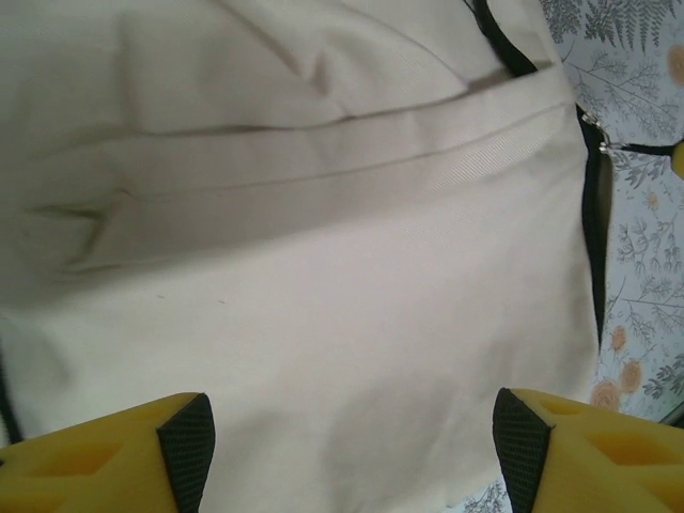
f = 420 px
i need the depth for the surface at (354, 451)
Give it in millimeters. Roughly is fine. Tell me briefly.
214 millimetres.
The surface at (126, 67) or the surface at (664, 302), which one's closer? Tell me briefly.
Closer: the surface at (126, 67)
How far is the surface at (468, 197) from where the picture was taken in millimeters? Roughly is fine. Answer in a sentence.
I'd estimate 202 millimetres.
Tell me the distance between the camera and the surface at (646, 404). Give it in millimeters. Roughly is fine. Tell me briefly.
Looks like 370 millimetres.
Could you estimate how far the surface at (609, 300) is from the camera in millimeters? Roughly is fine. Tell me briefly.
Somewhere near 350 millimetres.
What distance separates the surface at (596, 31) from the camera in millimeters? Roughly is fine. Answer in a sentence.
The surface at (596, 31) sits about 348 millimetres away.
